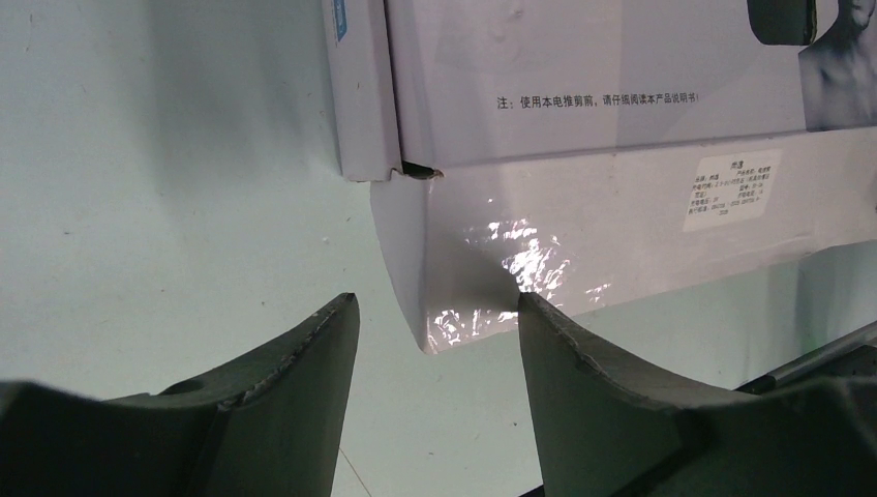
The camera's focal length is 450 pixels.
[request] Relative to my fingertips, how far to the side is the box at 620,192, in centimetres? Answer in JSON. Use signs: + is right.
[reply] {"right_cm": 5.8}
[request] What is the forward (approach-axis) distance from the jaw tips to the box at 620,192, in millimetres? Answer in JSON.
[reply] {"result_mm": 22}
